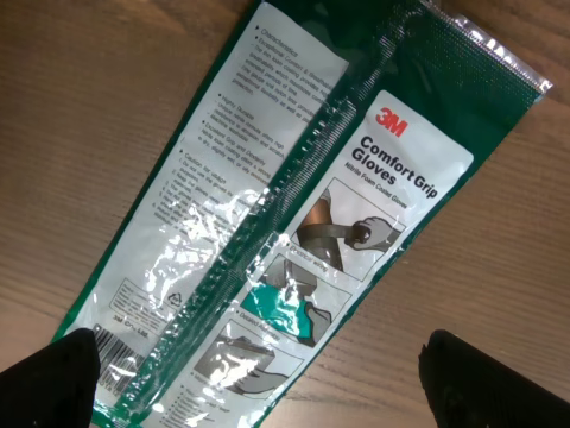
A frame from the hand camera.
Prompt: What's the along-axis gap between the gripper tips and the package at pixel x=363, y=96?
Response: I'd say 12.5 cm.

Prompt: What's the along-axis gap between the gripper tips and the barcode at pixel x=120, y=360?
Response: I'd say 10.5 cm.

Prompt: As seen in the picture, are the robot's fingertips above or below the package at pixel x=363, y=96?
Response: In the picture, the robot's fingertips are below the package at pixel x=363, y=96.

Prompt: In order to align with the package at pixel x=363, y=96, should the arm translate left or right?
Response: right

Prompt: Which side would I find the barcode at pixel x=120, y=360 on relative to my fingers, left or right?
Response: Left for the barcode at pixel x=120, y=360.

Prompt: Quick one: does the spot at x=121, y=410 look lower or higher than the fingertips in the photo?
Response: In the photo, the spot at x=121, y=410 appears lower than the fingertips.

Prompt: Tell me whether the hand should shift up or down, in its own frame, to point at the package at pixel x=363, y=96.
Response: You'd move up.

